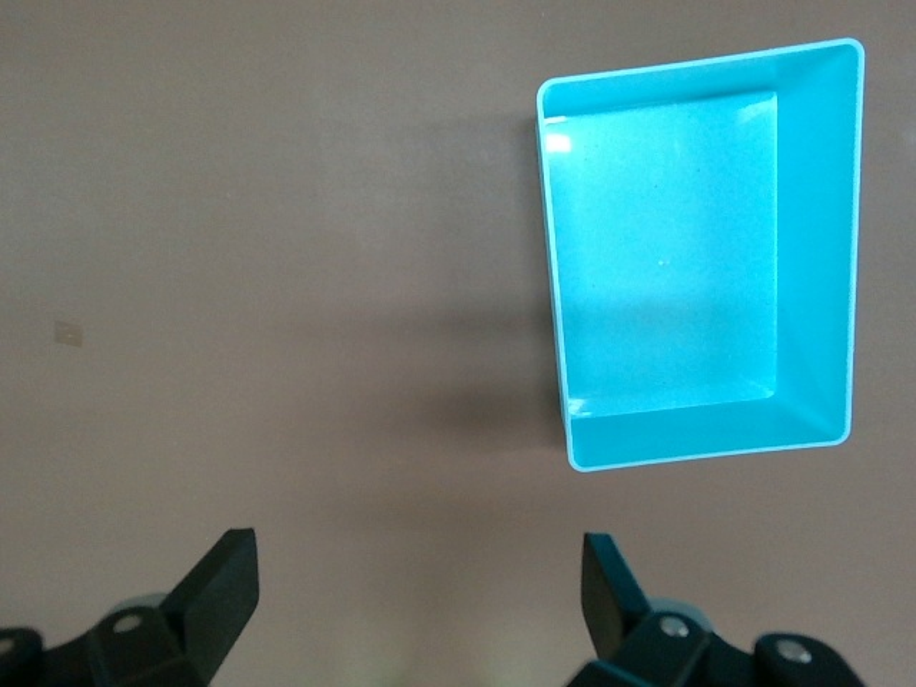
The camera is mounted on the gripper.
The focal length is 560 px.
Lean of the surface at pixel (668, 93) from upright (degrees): 6
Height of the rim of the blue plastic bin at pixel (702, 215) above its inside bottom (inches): 3.8
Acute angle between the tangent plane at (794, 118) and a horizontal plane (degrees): 86
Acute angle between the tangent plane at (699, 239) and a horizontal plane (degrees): 0
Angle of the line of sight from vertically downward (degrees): 13
